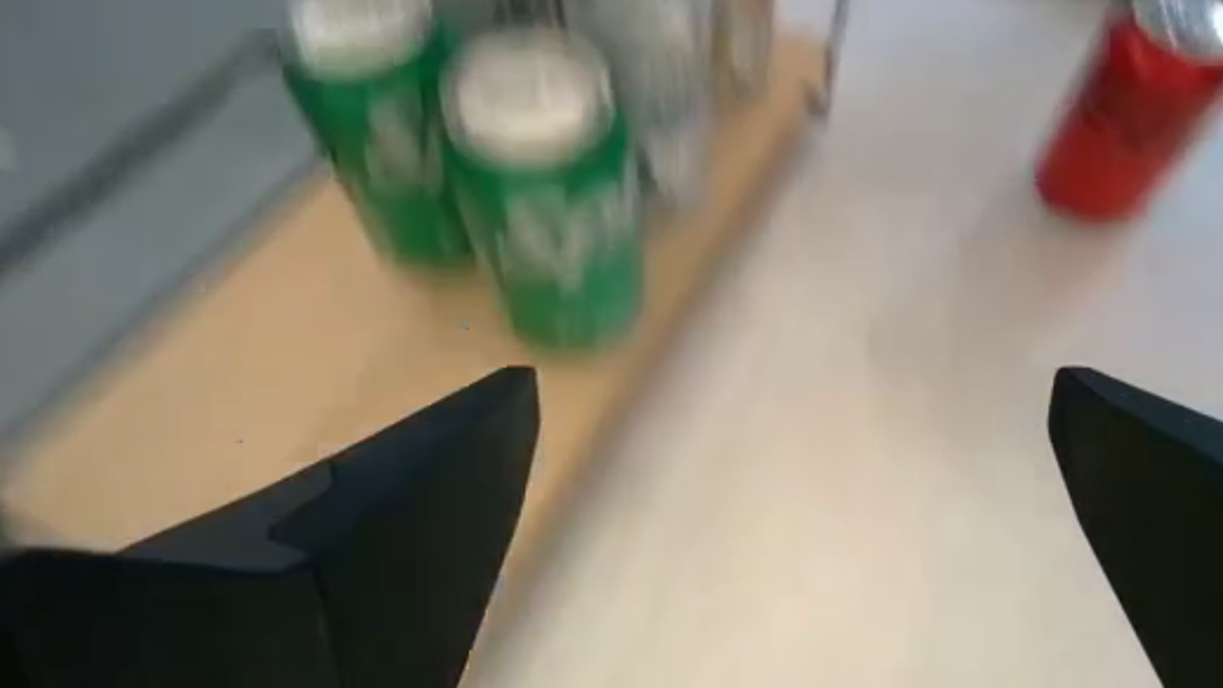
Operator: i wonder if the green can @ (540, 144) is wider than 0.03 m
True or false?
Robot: True.
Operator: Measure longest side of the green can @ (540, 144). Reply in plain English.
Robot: Around 0.126 m, longest side.
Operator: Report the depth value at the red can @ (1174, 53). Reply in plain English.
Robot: It's roughly 0.339 m from the lens.
